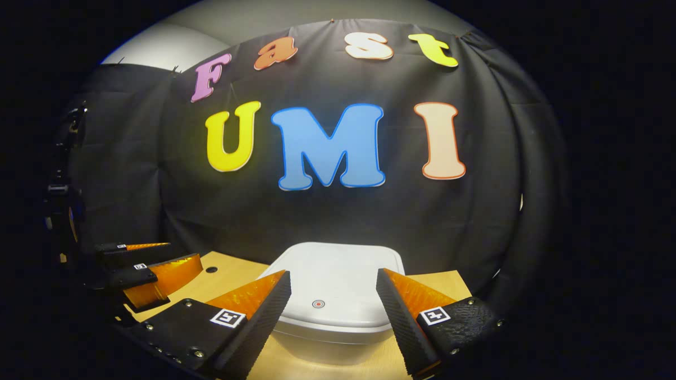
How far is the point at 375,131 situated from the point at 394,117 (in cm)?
9.4

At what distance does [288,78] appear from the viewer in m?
0.580

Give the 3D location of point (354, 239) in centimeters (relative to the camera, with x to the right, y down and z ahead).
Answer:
(6.3, 21.0, 65.8)

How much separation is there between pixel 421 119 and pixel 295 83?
50.0cm

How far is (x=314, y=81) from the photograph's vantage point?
573mm

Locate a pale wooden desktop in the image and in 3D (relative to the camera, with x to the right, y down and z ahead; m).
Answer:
(439, 282), at (0.443, 0.447, 0.592)

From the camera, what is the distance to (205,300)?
397 millimetres

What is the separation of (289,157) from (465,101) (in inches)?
29.69

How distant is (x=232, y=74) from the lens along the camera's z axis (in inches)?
23.77

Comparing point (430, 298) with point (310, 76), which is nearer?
point (430, 298)

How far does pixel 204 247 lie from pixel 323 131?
0.931 meters

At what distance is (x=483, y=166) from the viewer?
0.564 metres

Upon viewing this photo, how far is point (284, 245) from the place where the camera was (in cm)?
69.3

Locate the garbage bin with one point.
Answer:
[330, 339]

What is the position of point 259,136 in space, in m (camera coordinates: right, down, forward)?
(-0.304, -0.238, 0.630)

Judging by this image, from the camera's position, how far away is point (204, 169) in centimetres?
67.7

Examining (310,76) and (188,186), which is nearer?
(310,76)

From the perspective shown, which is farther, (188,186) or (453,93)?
(188,186)

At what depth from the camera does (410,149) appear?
0.576 m
